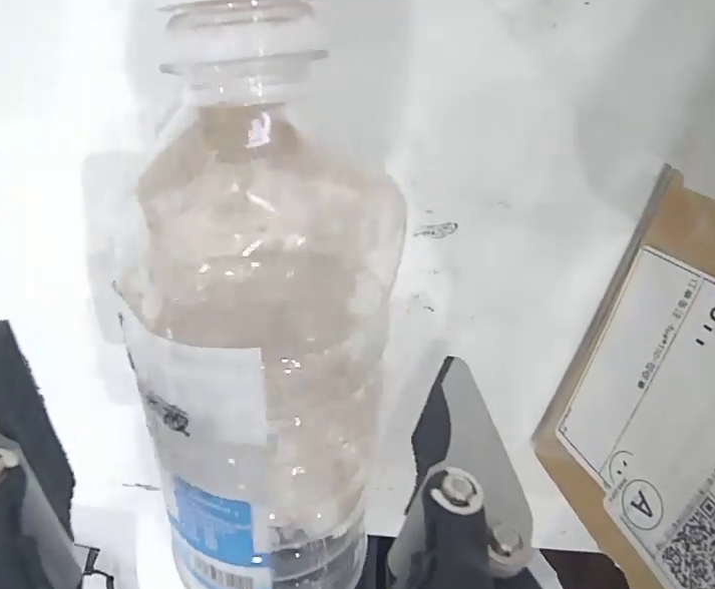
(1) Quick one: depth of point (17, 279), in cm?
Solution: Close to 13.0 cm.
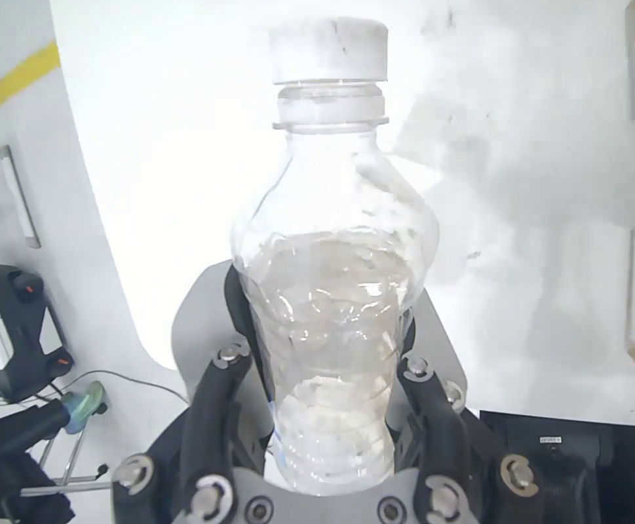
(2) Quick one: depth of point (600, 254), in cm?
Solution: Close to 21.5 cm.
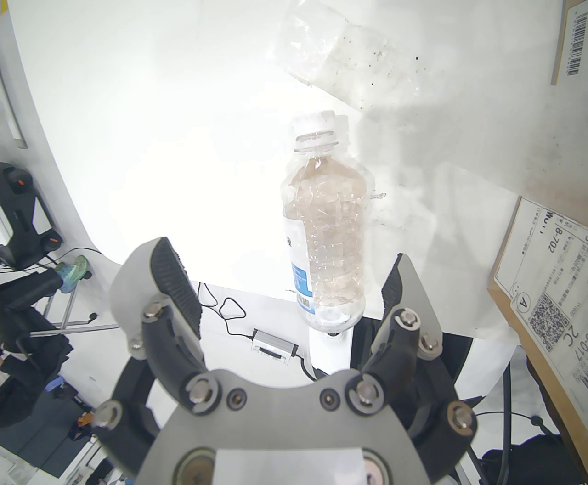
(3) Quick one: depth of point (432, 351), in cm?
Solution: Close to 7.8 cm.
